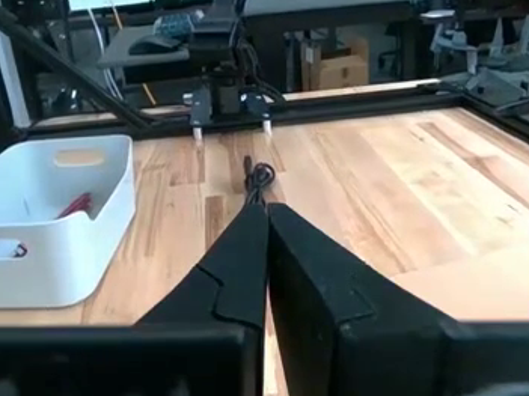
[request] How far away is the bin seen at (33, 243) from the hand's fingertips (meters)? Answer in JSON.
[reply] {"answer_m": 0.31}
